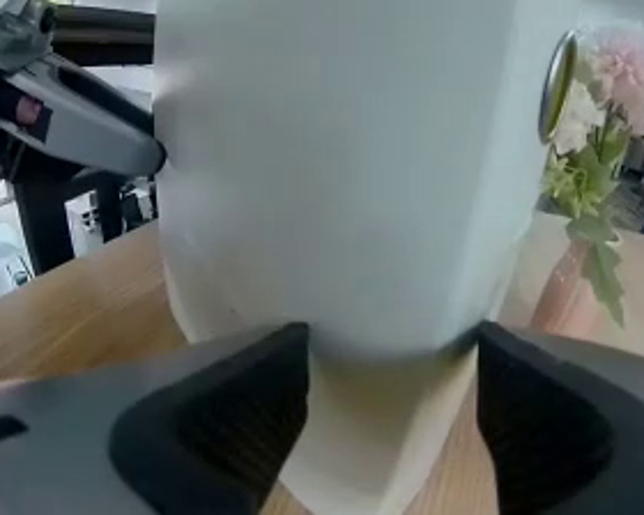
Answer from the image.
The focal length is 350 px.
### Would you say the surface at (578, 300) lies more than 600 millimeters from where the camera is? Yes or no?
No.

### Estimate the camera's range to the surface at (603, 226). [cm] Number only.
17.4

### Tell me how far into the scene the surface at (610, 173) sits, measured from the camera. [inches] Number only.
7.5

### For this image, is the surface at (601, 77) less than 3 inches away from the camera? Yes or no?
No.

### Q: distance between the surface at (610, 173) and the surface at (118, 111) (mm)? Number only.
356

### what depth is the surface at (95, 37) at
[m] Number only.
0.373

